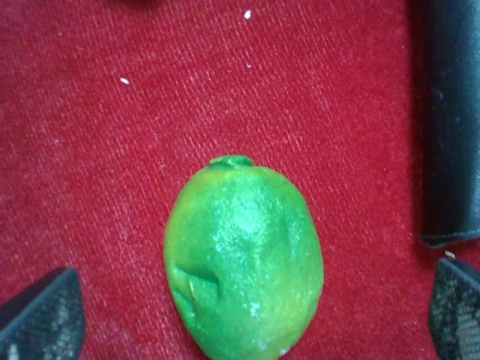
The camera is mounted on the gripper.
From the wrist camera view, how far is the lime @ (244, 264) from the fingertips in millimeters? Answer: About 35 millimeters.
